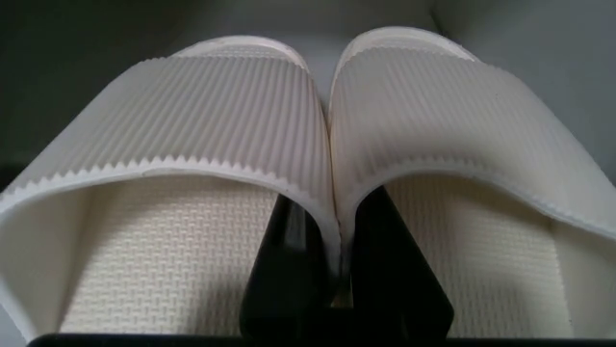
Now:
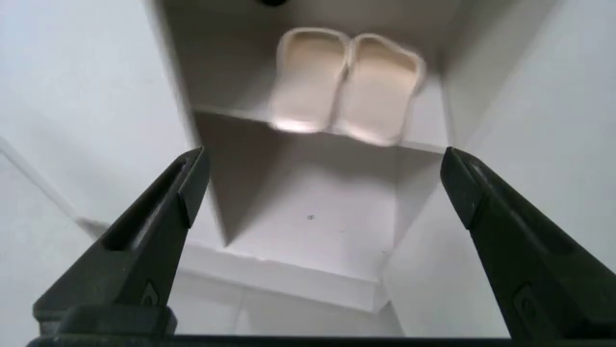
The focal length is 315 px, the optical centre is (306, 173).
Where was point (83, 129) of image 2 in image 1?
out of view
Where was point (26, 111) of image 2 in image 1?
out of view
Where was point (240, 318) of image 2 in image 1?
out of view
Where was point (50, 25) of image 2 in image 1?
out of view
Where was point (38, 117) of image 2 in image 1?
out of view
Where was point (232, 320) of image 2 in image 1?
out of view
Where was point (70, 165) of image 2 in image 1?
out of view
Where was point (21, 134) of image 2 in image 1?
out of view
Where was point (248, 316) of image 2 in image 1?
out of view
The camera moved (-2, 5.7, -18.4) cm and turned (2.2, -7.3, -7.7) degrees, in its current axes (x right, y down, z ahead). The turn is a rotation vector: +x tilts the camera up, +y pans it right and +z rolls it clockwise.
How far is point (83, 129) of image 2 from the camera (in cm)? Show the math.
In image 1: out of view, so can't triangulate
Depth ≈ 29.8 cm
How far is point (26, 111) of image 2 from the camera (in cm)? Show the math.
In image 1: out of view, so can't triangulate
Depth ≈ 29.2 cm
